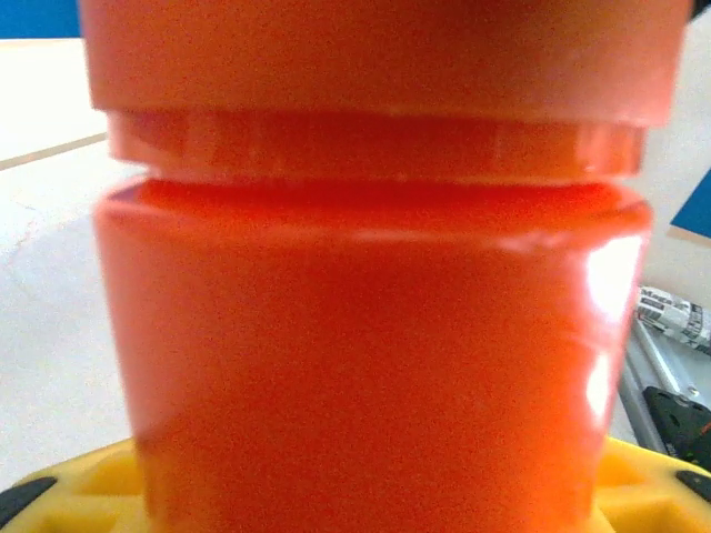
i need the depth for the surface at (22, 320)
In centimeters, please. 32.0 centimetres
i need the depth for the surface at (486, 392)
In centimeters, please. 4.8 centimetres
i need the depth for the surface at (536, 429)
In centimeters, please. 5.1 centimetres
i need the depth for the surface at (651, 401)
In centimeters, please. 44.2 centimetres
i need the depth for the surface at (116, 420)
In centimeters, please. 27.7 centimetres
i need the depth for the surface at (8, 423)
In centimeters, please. 25.7 centimetres
